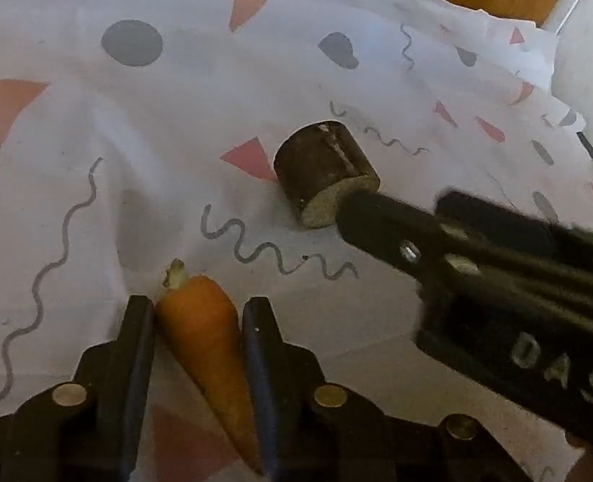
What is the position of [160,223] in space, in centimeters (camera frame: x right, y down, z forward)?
(-4.5, -0.5, 14.1)

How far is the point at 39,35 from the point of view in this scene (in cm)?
16.3

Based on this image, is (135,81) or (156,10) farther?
(156,10)

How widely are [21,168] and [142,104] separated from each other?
6.3cm

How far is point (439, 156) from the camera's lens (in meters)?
0.261

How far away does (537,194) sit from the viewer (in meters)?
0.308

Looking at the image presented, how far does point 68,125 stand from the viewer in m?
0.145

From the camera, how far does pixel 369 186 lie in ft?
0.549

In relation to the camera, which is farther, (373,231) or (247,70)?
(247,70)

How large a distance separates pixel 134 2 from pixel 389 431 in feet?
0.733

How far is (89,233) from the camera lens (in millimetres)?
126

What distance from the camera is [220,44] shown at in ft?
0.719

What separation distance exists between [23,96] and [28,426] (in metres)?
0.134

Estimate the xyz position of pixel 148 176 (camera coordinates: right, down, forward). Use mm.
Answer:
(-53, -23, 150)

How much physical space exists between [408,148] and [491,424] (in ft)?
0.506

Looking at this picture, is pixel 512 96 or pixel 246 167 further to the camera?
pixel 512 96

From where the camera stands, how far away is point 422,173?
23.8 cm

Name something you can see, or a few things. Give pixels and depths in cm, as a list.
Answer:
- brown cylinder (323,172): 15.9 cm
- orange carrot (208,352): 11.3 cm
